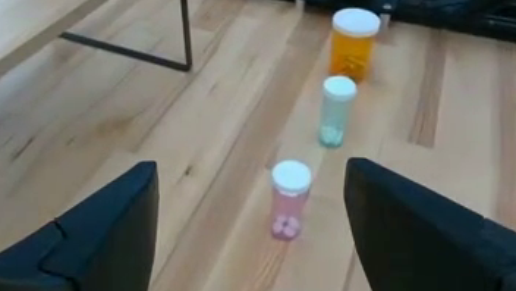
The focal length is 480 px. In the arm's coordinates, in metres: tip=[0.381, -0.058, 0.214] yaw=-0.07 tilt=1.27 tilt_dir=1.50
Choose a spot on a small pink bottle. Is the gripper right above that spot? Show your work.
Small pink bottle: at (292, 177)
Where the gripper would land: below the image
Offset right in the image ≈ 0.049 m
Offset up in the image ≈ 0.150 m
Image right, in the arm's axes = (cos(yaw), sin(yaw)) = (cos(-0.07), sin(-0.07)) = (0.998, -0.070)
Image up, in the arm's axes = (-sin(yaw), cos(yaw)) = (0.070, 0.998)
Move = offset right × image right + offset up × image up = 0.049 × (0.998, -0.070) + 0.150 × (0.070, 0.998) = (0.059, 0.146) m
Goal = tip + move = (0.381, -0.058) + (0.059, 0.146) = (0.440, 0.088) m
Length of the move = √(0.059² + 0.146²) = 0.157 m
Lined up (within 0.02 m)? 0.157 ≥ 0.02, so no
